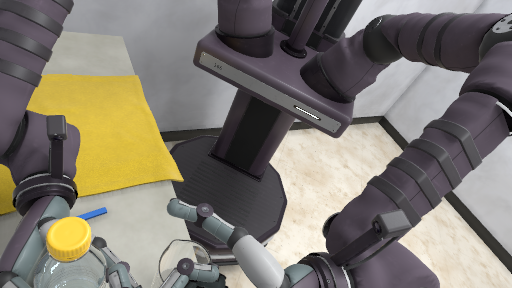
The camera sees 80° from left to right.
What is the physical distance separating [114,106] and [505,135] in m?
0.686

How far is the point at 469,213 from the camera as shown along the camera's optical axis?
2207 mm

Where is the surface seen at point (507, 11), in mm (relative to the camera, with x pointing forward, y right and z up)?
(1923, 1594, 840)

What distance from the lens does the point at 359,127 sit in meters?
2.593

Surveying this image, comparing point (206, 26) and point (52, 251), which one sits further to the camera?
point (206, 26)

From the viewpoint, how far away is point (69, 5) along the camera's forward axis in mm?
384

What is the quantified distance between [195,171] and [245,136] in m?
0.273

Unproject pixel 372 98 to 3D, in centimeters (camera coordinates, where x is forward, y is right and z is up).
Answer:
(239.7, 92.0, 35.9)

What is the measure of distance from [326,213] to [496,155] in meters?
1.272

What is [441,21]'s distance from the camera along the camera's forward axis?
528 mm

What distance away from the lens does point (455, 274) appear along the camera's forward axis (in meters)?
1.841

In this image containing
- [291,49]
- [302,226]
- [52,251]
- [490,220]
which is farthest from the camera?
[490,220]

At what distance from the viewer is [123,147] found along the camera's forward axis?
0.601 metres

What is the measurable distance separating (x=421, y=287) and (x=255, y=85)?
1.968 feet

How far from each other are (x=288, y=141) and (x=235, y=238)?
186.9 cm

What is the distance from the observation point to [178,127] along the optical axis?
169.2 cm

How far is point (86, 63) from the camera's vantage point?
2.391ft

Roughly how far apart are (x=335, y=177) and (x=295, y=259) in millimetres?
719

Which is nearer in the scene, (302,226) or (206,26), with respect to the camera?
(206,26)

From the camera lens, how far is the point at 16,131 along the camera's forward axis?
36.8 cm

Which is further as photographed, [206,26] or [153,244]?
[206,26]

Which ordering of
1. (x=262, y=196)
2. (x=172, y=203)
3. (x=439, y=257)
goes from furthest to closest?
(x=439, y=257)
(x=262, y=196)
(x=172, y=203)

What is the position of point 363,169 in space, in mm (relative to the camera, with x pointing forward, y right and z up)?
(2216, 785, -186)
